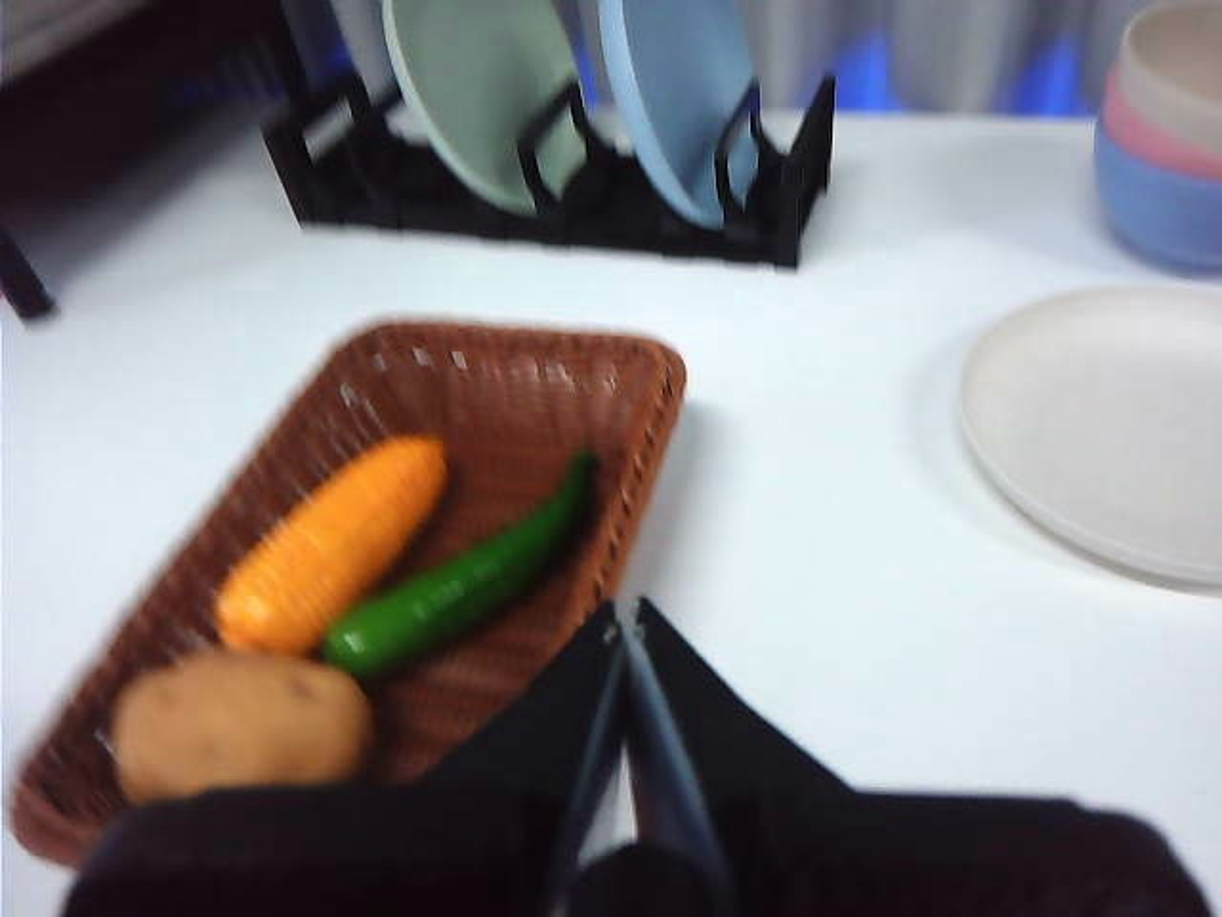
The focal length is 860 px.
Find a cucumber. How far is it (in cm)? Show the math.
Pixel: (468, 583)
Opposite edges: (340, 667), (590, 498)
Size in pixels = √((590 - 340)² + (667 - 498)²) = 302 px
Real size ≈ 13.7 cm
Depth = focal length × real size / size in pixels = 860 × 13.7 / 302 = 39.0 cm
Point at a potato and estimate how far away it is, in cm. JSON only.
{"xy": [239, 723], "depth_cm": 30.3}
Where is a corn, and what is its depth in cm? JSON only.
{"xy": [329, 541], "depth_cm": 37.3}
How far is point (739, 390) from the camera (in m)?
0.505
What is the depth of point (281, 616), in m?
0.350
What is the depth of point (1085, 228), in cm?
57.4
